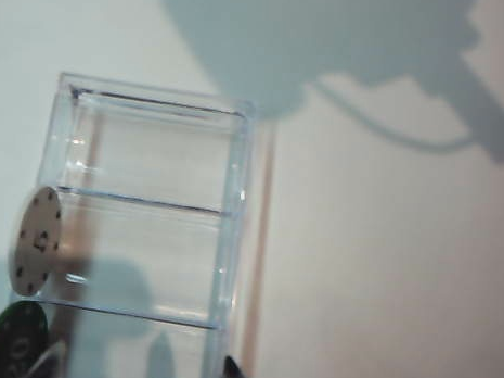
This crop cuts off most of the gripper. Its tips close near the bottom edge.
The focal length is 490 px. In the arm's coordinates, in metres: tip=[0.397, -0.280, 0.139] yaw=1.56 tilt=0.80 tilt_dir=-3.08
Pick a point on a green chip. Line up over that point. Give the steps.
Green chip: pixel (15, 342)
Where the gripper would land: (178, 351)
Error right in the picture ≈ -0.051 m
Error up in the picture ≈ 0.003 m
Picture right, in the arm's axes = (cos(yaw), sin(yaw)) = (cos(1.56), sin(1.56)) = (0.011, 1.000)
Picture up, in the arm's axes = (-sin(yaw), cos(yaw)) = (-1.000, 0.011)
Move = error right × picture right + error up × picture up = -0.051 × (0.011, 1.000) + 0.003 × (-1.000, 0.011) = (-0.004, -0.051) m
New position = tip + move = (0.397, -0.280) + (-0.004, -0.051) = (0.393, -0.331) m
Distance to move = √((-0.004)² + (-0.051)²) = 0.051 m
Lined up before moving (within 0.02 m)? 0.051 ≥ 0.02, so no
